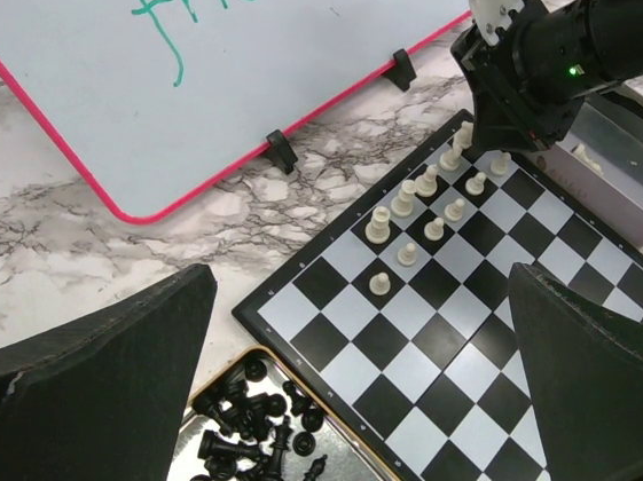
Prompt: In this wrist-cam shot, is the board located at (408, 357) right of the fingers?
Response: Yes

Prompt: how far till the fingertips are even with the board located at (408, 357)
A rough figure will do.
Response: 71 millimeters

Prompt: To grab the metal tray located at (353, 455), do I steer left or right?
Response: Left

Prompt: I want to know the distance between the gripper fingertips and the cream-white pawn located at (377, 229). A rough figure will do.
Response: 247 millimeters

